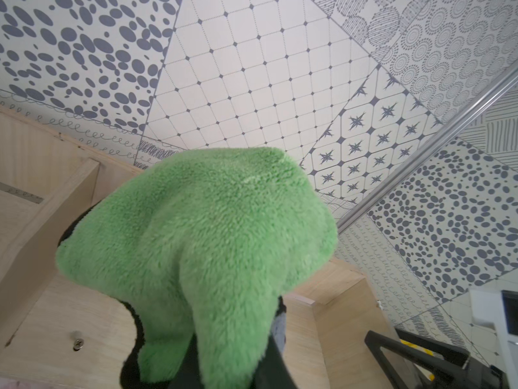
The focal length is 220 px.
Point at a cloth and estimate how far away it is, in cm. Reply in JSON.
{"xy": [210, 235], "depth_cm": 7.2}
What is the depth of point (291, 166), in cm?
8.9
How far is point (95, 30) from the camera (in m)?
0.333
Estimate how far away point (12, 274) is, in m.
0.162
